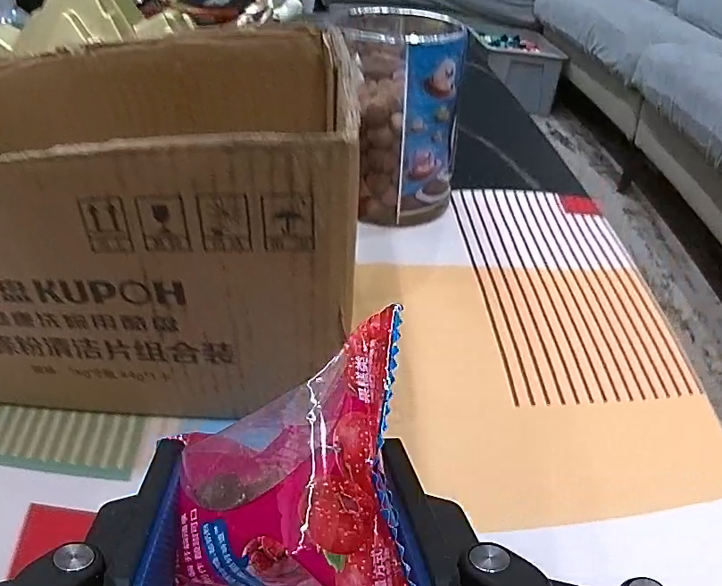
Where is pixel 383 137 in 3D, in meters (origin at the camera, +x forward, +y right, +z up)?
(0.357, 0.017, 0.103)

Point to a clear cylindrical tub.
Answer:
(406, 119)

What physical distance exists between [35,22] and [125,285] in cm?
24.4

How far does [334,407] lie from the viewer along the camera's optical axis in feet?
0.34

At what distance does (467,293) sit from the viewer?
34.7 cm

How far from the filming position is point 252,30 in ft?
0.88

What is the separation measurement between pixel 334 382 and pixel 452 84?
0.29 meters

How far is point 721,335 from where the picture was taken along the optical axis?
0.91m

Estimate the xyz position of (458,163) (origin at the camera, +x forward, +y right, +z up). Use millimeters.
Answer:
(483, 89, 116)

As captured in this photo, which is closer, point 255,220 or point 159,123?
point 255,220

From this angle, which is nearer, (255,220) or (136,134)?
(255,220)

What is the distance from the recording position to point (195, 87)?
0.28 meters

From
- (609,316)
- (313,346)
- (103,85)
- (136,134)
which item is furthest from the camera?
(609,316)

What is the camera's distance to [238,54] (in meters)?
0.28

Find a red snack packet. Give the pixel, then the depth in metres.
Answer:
(297, 494), 0.090 metres

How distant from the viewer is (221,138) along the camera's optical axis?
161 mm

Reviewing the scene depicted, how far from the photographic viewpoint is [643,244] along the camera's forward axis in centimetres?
111.7

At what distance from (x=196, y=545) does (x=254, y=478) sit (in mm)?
17
